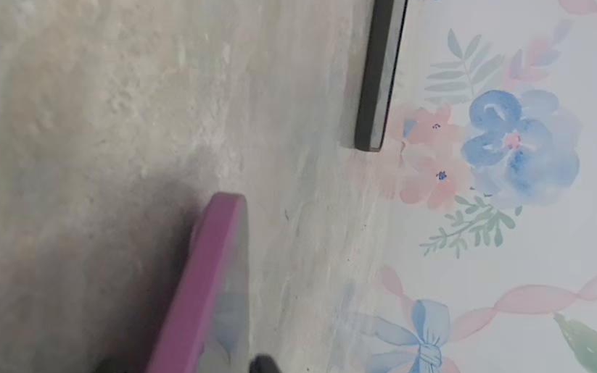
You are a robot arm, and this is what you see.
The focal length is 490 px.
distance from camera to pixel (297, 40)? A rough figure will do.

0.18 m

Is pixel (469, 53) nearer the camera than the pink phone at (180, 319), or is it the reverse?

The pink phone at (180, 319)

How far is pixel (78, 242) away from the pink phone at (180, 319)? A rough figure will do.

0.02 m

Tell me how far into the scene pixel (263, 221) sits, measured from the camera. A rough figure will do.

0.18 m

